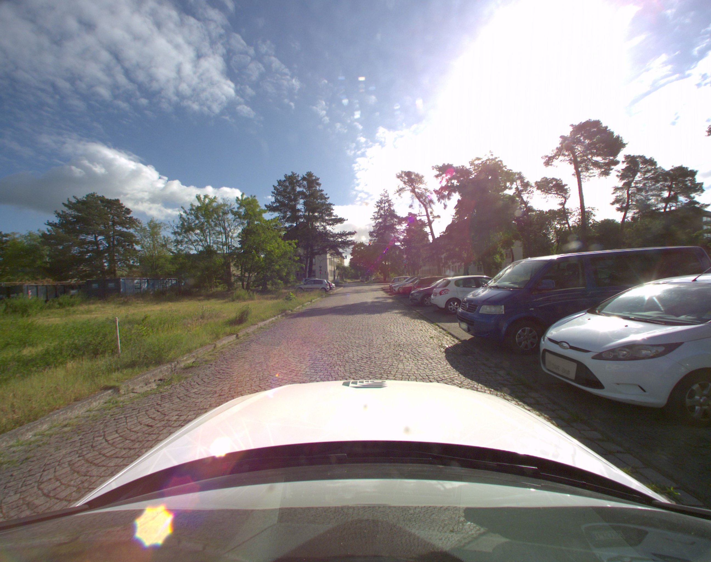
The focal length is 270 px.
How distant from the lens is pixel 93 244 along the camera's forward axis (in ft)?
160

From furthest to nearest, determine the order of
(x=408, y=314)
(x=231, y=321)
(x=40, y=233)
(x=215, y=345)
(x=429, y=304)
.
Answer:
(x=40, y=233), (x=429, y=304), (x=408, y=314), (x=231, y=321), (x=215, y=345)

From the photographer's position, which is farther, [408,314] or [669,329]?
[408,314]

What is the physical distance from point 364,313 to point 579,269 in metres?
7.28

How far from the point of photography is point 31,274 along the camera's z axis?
49865 mm

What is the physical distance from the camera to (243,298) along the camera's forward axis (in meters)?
19.8

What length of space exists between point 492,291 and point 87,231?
6682cm

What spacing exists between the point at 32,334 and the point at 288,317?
688cm

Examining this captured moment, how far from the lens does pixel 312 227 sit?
44278 millimetres

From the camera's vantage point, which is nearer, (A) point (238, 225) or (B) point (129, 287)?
(B) point (129, 287)

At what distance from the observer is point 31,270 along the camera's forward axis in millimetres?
49612

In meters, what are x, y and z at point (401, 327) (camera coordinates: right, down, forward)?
(1.23, 1.42, 7.97)

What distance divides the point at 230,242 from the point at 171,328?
919 inches

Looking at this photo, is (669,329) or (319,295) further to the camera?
(319,295)

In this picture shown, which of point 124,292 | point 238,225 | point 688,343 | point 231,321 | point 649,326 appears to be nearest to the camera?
point 688,343

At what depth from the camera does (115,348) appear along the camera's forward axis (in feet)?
17.9

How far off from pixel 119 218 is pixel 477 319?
72.2 metres

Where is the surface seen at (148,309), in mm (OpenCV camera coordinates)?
(-12258, 1720, 15377)

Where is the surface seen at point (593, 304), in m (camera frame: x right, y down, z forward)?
(3.68, 0.39, 4.20)

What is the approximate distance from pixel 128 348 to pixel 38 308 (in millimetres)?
13071

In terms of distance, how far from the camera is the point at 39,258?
5060 centimetres

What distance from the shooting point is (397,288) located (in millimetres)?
23614

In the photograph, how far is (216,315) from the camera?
967 cm
